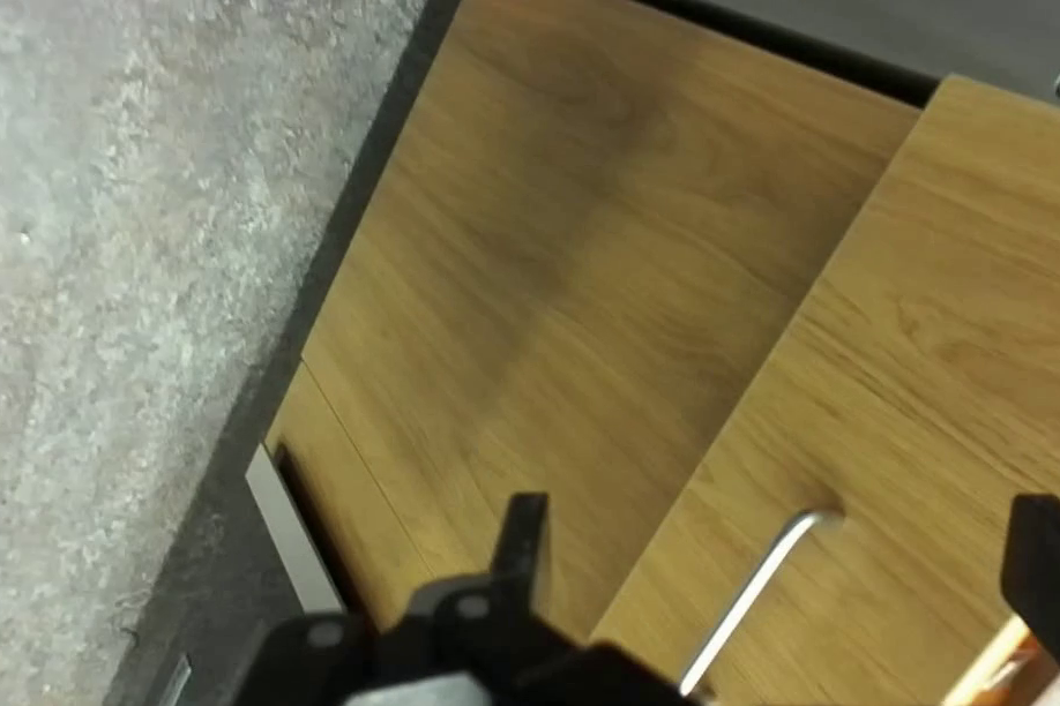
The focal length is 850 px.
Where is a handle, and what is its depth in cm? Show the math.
Pixel: (811, 517)
Edge pixels: (685, 671), (823, 509)
Size in the image = √((823 - 685)² + (671 - 509)²) = 213 px
Physical size ≈ 9.0 cm
Depth = focal length × physical size / size in the image = 850 × 9.0 / 213 = 35.9 cm
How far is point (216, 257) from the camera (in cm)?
93.9
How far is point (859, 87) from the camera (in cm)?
47.0
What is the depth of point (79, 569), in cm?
105.6
